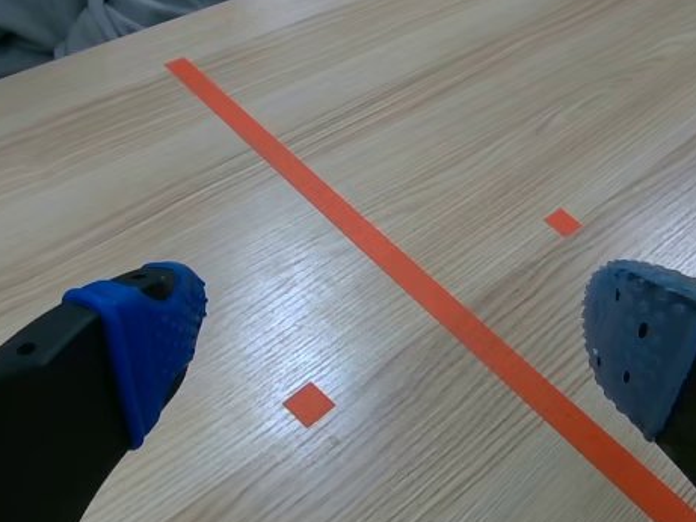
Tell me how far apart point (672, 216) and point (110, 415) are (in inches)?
16.50

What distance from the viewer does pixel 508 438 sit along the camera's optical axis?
0.31 meters

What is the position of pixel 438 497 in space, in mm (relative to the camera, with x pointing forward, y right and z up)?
(285, 44, -114)

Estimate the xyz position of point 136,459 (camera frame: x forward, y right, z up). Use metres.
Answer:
(0.292, -0.105, -0.098)

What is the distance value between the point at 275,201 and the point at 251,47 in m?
0.20

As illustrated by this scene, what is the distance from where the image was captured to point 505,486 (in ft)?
0.95

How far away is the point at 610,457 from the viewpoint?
0.985 feet

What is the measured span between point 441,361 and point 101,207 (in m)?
0.25

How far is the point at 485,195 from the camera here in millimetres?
421

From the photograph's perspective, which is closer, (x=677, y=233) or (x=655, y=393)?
(x=655, y=393)

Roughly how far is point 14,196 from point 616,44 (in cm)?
53.2

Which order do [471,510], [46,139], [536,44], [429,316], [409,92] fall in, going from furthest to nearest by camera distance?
[536,44] → [409,92] → [46,139] → [429,316] → [471,510]

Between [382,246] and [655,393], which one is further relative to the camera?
[382,246]

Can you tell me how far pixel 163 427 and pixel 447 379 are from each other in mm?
152

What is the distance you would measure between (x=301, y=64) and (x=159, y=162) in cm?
16.4

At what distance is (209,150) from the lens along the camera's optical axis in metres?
0.44

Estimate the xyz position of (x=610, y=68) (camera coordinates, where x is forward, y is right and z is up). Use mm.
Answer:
(531, 236, 174)

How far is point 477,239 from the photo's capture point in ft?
1.29

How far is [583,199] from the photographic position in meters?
0.42

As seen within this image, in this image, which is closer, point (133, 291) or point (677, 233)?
point (133, 291)

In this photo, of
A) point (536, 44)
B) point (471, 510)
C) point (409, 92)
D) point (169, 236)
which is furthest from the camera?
point (536, 44)

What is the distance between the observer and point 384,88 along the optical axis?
499 mm

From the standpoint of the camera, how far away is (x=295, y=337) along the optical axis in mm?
340
